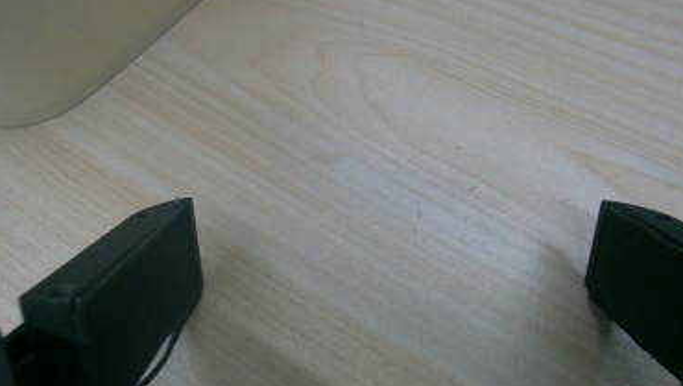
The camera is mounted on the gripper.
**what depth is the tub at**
around 4.2 inches

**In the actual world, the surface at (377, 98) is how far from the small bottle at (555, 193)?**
I can't see the small bottle here.

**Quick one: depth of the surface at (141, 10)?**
around 4.9 inches

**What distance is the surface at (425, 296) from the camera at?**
around 3.7 inches

